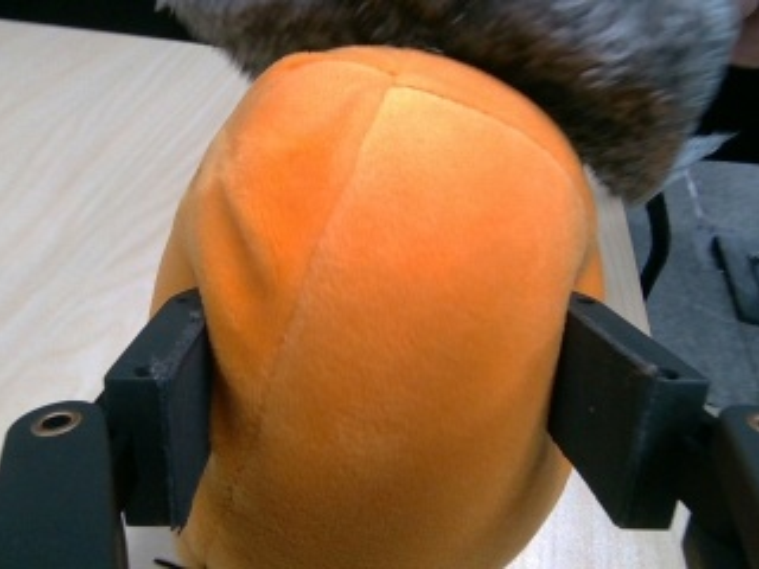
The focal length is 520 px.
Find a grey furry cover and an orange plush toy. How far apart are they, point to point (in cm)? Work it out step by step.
Grey furry cover: pixel (615, 62), depth ≈ 10.5 cm
Orange plush toy: pixel (383, 247), depth ≈ 7.4 cm
Difference across the image ≈ 6.5 cm
Depth difference = 10.5 - 7.4 = 3.1 cm
Distance = √(difference across the image² + depth difference²) = √(6.5² + 3.1²) = 7.2 cm
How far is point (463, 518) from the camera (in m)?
0.081
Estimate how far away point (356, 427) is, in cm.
7.5
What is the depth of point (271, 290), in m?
0.076
